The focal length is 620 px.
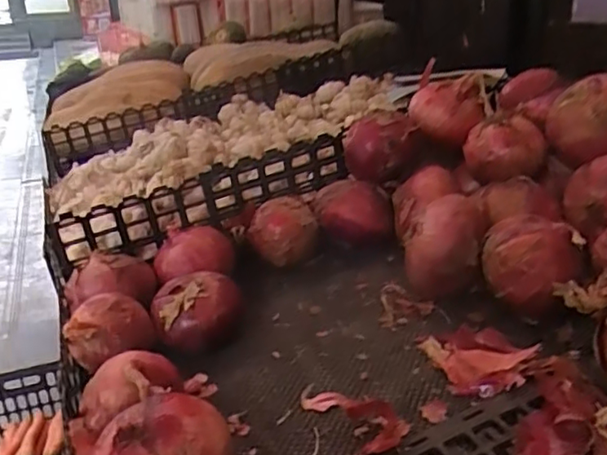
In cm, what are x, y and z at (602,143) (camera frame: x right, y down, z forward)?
(33.0, -9.3, 68.1)

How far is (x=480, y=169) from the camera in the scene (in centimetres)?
71.8

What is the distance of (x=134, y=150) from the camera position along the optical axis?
124.6 centimetres

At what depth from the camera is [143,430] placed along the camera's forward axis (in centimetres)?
43.2

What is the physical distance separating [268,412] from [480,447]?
0.186 m

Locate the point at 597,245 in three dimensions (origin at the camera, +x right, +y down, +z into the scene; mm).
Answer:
(285, 18, 598)

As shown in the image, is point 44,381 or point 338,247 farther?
point 44,381

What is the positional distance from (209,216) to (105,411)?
1.184 ft

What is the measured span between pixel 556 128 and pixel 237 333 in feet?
1.414

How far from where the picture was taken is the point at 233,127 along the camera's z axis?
4.129 feet

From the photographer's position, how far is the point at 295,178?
2.764ft

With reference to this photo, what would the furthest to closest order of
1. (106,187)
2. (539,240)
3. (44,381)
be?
(44,381)
(106,187)
(539,240)

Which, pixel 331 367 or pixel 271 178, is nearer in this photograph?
pixel 331 367

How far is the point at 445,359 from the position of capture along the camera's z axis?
22.03 inches

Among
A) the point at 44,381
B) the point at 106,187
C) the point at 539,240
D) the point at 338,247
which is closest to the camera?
the point at 539,240

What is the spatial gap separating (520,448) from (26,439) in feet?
5.351

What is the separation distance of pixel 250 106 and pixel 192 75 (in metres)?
0.381

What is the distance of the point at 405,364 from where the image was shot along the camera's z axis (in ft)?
1.883

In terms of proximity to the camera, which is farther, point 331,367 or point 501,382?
point 331,367

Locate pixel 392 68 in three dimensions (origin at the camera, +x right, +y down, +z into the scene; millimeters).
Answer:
(217, -386, 1500)

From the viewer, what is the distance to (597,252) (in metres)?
0.596

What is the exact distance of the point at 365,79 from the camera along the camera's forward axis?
1436 millimetres

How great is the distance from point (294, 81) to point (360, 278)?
34.54 inches
